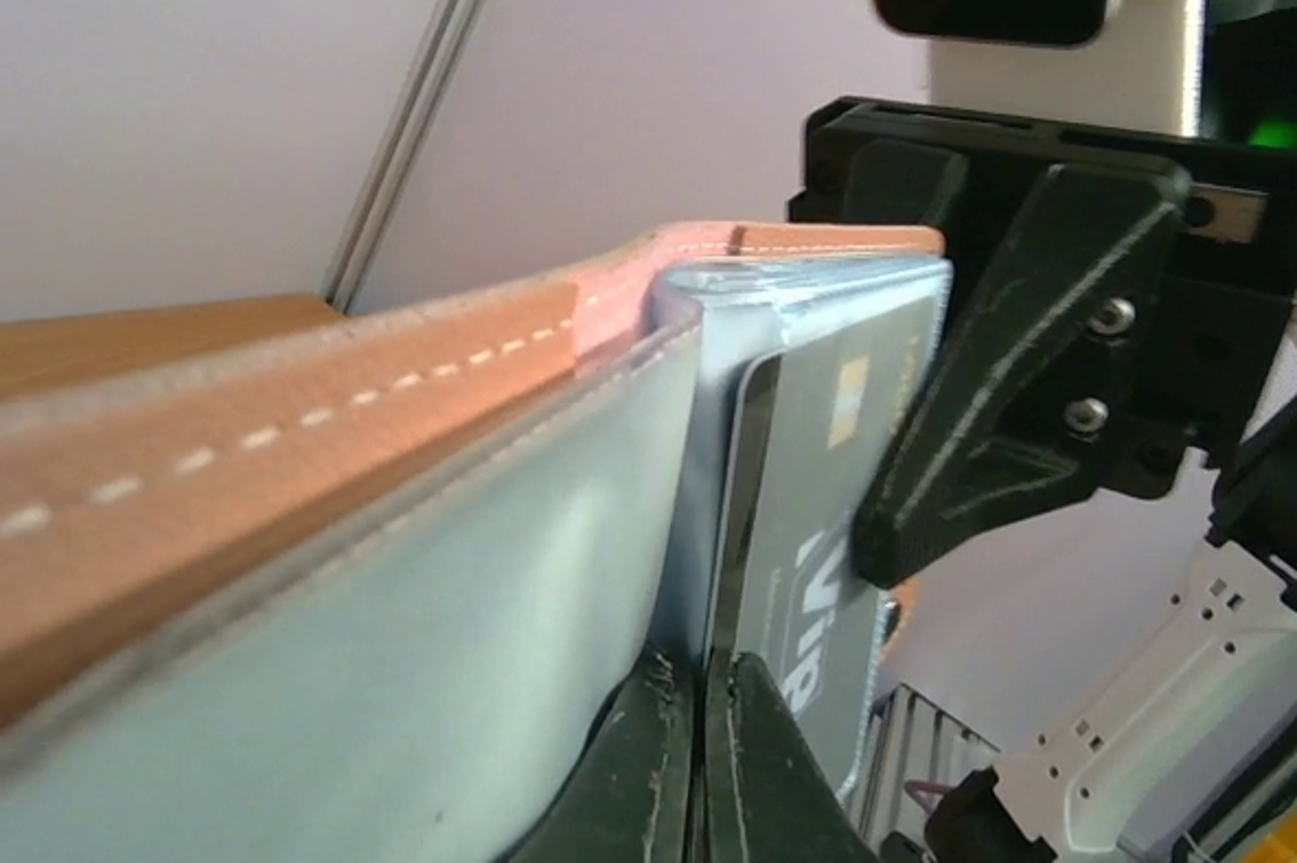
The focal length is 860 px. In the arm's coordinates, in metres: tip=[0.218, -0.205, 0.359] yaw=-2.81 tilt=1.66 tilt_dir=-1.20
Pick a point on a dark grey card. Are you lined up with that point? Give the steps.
Dark grey card: pixel (822, 535)
Going straight down, the gripper lands at: (699, 700)
Gap right in the image ≈ 0.010 m
Gap up in the image ≈ 0.021 m
Image right, in the arm's axes = (cos(yaw), sin(yaw)) = (cos(-2.81), sin(-2.81)) = (-0.946, -0.326)
Image up, in the arm's axes = (-sin(yaw), cos(yaw)) = (0.326, -0.946)
Move = gap right · image right + gap up · image up = 0.010 · (-0.946, -0.326) + 0.021 · (0.326, -0.946) = (-0.003, -0.023) m
New position = tip + move = (0.218, -0.205) + (-0.003, -0.023) = (0.215, -0.228) m
Distance to move = √((-0.003)² + (-0.023)²) = 0.023 m
Lined up (within 0.02 m)? 0.023 ≥ 0.02, so no
